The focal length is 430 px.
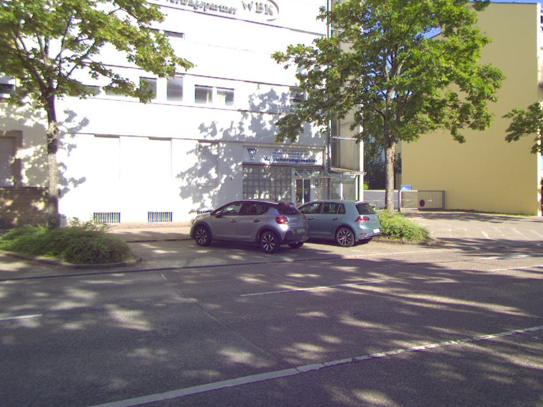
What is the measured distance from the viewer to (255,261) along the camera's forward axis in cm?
1059

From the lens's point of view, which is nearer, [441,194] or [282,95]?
[282,95]

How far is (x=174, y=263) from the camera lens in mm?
10273

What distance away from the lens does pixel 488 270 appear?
9050 mm

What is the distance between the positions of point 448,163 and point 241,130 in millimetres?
23296

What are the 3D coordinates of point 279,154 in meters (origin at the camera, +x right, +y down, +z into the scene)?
(0.40, -2.44, 22.26)

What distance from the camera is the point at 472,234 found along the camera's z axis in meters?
17.1

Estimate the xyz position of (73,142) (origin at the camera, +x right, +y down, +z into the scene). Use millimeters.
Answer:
(-8282, -2479, 18120)

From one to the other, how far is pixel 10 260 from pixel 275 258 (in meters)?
6.34

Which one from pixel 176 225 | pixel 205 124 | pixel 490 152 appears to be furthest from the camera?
pixel 490 152

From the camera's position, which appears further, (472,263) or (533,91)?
(533,91)

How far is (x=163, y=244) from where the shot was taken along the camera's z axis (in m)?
13.4

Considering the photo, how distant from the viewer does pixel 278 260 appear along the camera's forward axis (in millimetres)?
10944

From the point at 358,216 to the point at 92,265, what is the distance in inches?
314

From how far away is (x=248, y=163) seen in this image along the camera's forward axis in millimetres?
21600

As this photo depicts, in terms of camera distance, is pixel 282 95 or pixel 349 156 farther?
pixel 349 156

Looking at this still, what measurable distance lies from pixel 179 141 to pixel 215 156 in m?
1.85

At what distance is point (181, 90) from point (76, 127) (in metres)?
4.82

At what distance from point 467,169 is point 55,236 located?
3278 cm

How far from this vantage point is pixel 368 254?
11.9 meters

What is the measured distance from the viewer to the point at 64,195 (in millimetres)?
18052

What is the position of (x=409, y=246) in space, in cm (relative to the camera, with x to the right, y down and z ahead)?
(433, 129, 1355)

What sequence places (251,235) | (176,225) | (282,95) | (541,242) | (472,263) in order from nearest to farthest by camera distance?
(472,263), (251,235), (541,242), (176,225), (282,95)
